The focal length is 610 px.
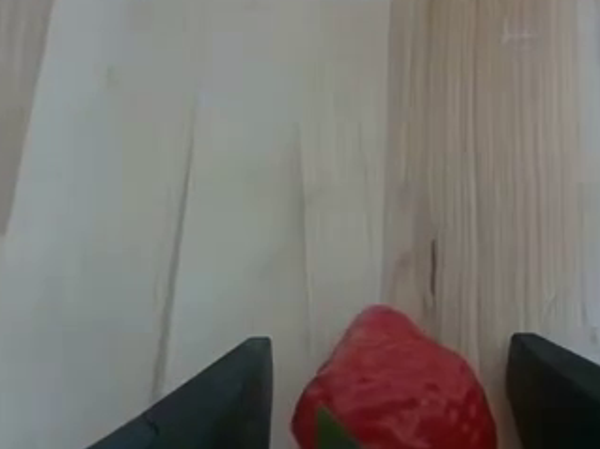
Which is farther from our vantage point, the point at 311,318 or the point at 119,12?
the point at 119,12

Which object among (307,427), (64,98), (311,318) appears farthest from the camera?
(64,98)

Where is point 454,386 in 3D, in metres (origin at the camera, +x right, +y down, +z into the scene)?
(0.024, 0.025, 0.093)

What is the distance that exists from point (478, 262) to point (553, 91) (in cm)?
4.0

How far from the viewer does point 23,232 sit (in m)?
0.145

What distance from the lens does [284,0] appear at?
0.149m

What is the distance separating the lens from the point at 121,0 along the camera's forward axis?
0.528 ft

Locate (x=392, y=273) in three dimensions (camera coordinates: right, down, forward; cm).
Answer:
(1.9, 1.0, 12.1)

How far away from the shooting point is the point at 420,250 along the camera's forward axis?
121 mm

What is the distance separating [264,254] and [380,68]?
0.160ft

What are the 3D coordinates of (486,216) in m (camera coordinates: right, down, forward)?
(0.037, -0.001, 0.121)

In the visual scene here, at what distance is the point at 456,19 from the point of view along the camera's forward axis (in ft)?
0.447

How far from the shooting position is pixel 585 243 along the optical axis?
0.114 meters

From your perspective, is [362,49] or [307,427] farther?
[362,49]

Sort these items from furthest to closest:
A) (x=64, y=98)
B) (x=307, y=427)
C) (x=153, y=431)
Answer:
(x=64, y=98)
(x=307, y=427)
(x=153, y=431)

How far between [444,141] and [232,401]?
75 mm

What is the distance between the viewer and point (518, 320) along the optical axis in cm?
11.3

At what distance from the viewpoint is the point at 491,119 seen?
0.127 metres

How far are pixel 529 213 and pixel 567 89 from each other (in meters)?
0.028

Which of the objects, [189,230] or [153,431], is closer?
[153,431]

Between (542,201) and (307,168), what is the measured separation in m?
0.049

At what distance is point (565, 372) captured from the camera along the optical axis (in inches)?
3.30
